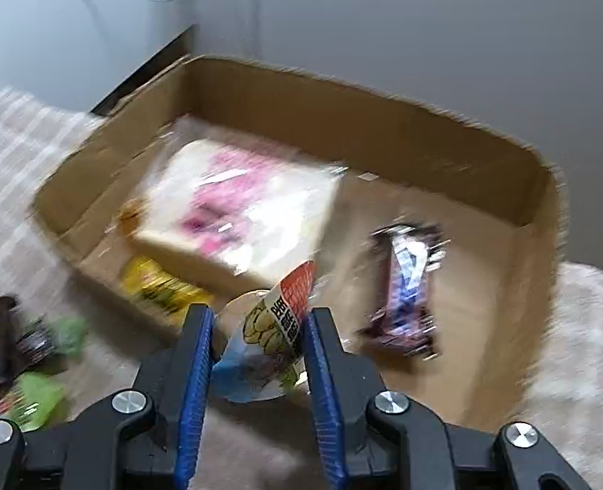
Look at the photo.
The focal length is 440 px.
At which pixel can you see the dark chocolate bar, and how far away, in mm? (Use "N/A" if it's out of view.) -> (404, 286), 216 millimetres
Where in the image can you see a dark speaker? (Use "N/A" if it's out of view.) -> N/A
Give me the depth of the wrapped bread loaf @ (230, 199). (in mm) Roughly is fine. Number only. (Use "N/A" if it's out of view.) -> 231
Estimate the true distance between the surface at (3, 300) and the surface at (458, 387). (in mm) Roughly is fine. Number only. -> 272
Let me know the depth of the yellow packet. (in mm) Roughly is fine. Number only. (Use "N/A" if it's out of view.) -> 221
